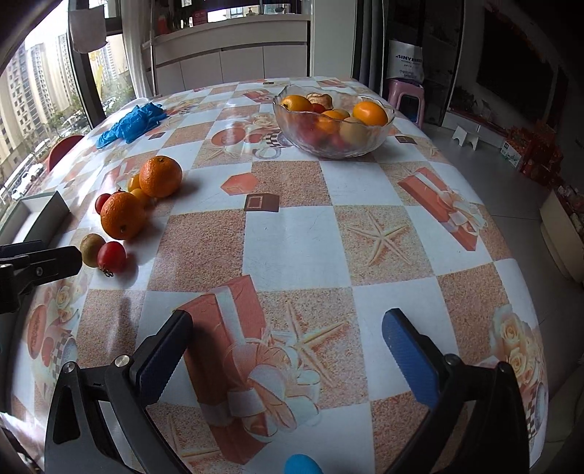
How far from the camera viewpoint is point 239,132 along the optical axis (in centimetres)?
24.5

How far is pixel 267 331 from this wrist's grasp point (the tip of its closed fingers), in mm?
24

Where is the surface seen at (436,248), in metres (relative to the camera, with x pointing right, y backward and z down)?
(0.109, -0.137, 0.000)

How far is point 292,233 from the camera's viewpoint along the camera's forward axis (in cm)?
14.7

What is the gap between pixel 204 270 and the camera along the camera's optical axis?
0.131 metres

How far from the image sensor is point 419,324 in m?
0.107

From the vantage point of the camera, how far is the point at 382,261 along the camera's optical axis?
0.132m

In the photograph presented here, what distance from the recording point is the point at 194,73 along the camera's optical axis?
3.533 ft

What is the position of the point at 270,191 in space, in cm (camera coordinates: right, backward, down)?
(-1.3, -17.2, -4.5)

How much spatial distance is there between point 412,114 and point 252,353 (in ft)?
6.011

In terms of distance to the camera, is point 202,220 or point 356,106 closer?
point 202,220

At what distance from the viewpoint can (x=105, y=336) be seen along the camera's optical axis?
0.100m

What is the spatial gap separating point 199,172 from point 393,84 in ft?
5.220

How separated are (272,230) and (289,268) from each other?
3.2cm

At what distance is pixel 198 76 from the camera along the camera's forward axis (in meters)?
1.101

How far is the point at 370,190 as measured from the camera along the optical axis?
0.174m

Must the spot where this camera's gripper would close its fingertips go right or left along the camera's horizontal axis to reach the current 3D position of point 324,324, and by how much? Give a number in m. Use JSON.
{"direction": "right", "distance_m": 0.019}

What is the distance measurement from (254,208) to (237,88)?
1.370ft

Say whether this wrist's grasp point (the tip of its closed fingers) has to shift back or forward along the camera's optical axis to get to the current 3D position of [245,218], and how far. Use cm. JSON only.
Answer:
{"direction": "forward", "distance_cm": 2.6}

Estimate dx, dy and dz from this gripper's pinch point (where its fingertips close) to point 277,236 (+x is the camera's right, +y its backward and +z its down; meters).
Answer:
(-0.007, -0.017, -0.045)

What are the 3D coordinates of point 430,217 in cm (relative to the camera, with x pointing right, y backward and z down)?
(11.7, -15.4, -2.5)

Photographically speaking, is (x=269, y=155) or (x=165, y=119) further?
(x=165, y=119)

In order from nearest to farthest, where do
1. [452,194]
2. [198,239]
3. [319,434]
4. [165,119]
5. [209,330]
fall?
[319,434], [209,330], [198,239], [452,194], [165,119]

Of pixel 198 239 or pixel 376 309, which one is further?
pixel 198 239

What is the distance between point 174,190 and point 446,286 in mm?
219

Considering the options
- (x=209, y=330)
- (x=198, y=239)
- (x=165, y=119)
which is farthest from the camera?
(x=165, y=119)

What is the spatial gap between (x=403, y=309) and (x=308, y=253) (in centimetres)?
6.6
